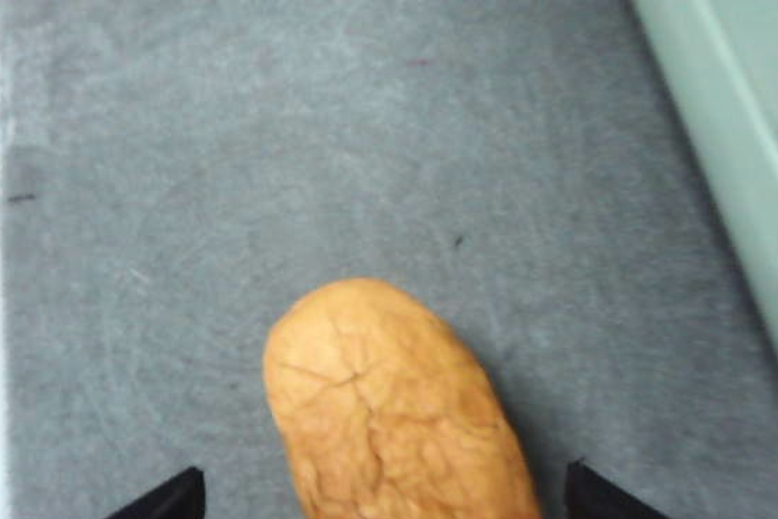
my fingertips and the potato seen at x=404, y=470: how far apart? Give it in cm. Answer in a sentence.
The Euclidean distance from the gripper fingertips to the potato seen at x=404, y=470 is 0.8 cm.
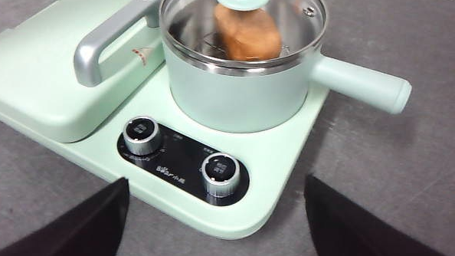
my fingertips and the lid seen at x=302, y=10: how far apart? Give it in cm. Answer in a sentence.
The Euclidean distance from the gripper fingertips to the lid seen at x=302, y=10 is 25.6 cm.
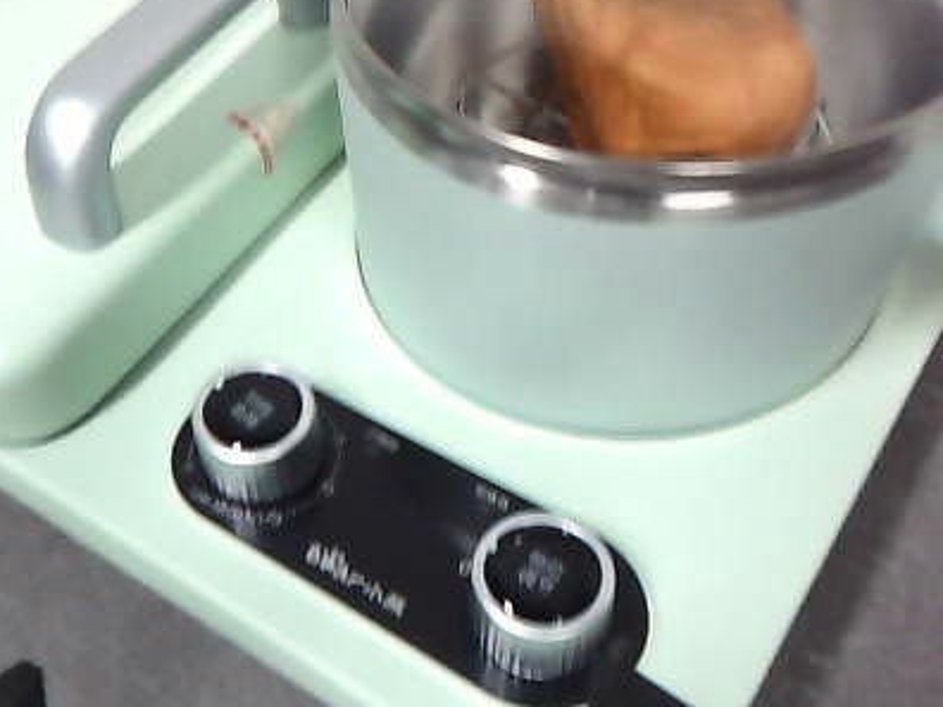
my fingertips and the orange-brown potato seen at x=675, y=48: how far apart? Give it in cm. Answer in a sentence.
The Euclidean distance from the gripper fingertips to the orange-brown potato seen at x=675, y=48 is 19.6 cm.
